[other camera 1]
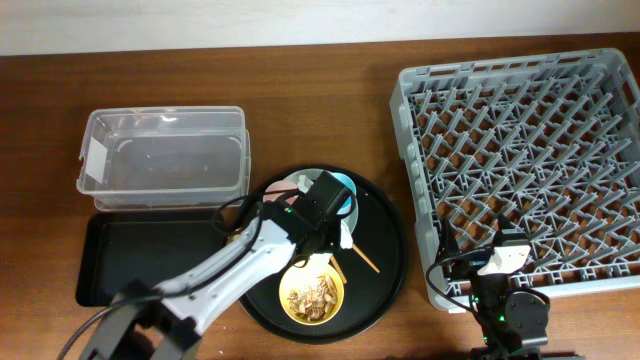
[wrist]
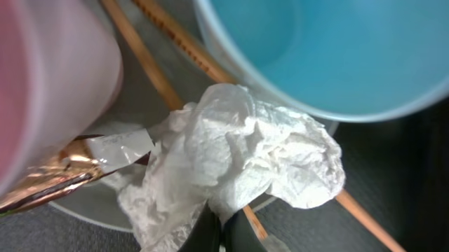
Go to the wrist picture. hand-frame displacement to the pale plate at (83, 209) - left 3.3 inches; down 1.3 inches; forward 1.2 inches
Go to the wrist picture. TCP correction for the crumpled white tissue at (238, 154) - right 0.3 inches; up 0.9 inches
